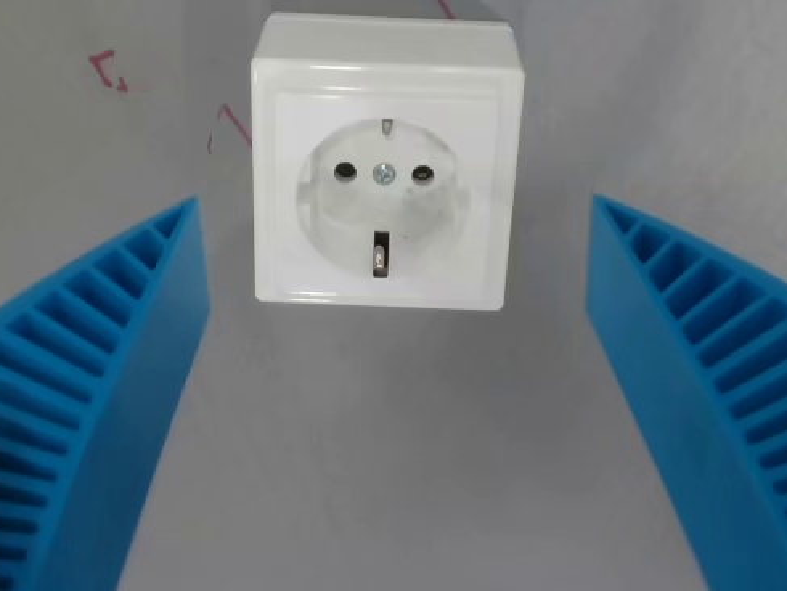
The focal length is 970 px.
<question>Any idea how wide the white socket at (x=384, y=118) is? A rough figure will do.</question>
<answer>6 centimetres</answer>
